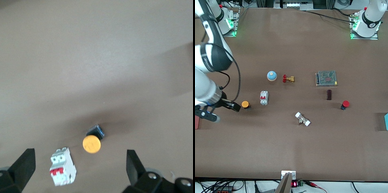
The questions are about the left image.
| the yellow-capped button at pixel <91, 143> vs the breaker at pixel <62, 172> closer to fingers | The yellow-capped button. |
